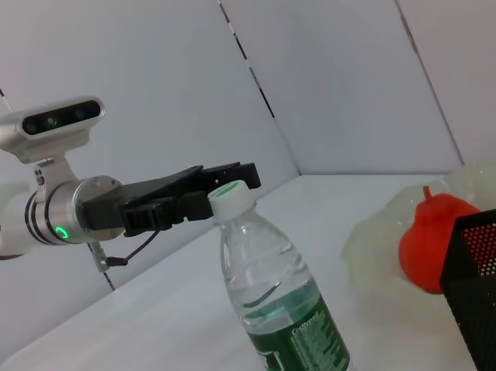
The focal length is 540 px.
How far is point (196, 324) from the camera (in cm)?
62.9
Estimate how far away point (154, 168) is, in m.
0.935
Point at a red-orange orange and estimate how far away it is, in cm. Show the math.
Pixel: (427, 241)
Edge pixels: (413, 282), (452, 195)
Size in the image = √((452 - 413)² + (282 - 195)²) = 95 px
True size ≈ 8.3 cm
Depth = focal length · true size / size in the image = 540 · 8.3 / 95 = 47.2 cm
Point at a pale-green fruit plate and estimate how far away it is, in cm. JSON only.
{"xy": [372, 241], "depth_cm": 52.8}
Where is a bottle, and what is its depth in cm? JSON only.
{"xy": [279, 299], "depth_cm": 36.2}
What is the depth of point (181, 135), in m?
0.953
